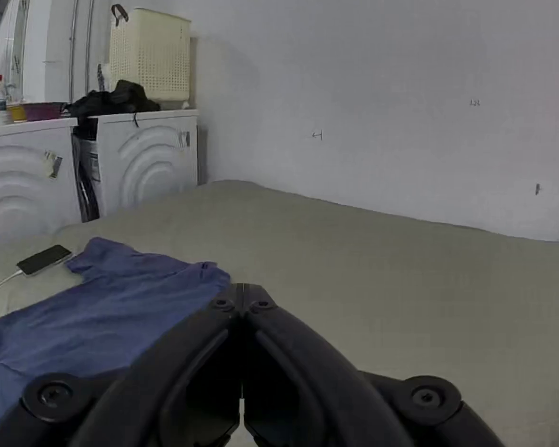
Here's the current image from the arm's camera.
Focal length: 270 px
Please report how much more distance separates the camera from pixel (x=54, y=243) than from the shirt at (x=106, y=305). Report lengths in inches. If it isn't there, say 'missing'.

5.5 in

